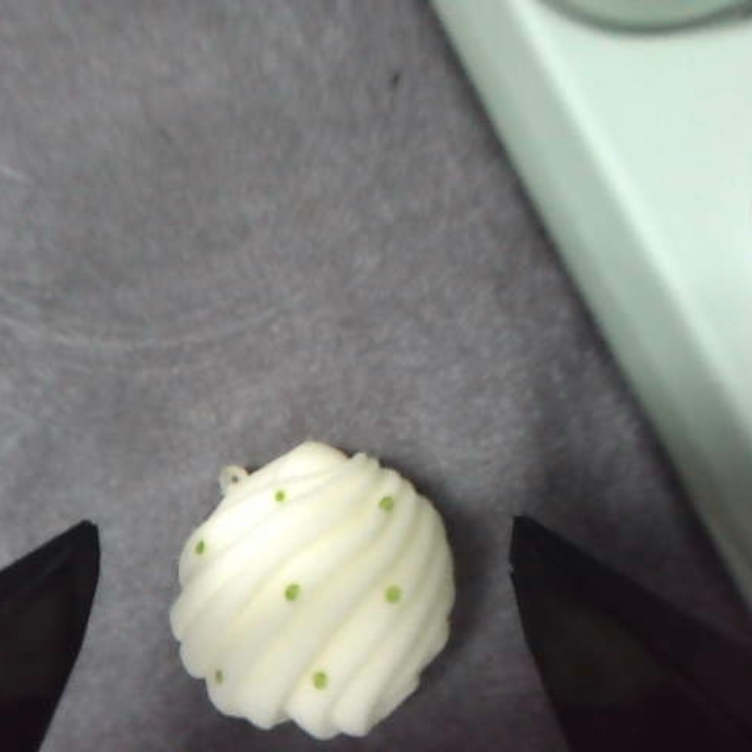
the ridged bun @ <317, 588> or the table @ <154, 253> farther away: The table.
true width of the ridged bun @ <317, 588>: 2.1in.
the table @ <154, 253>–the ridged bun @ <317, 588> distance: 3.6in.
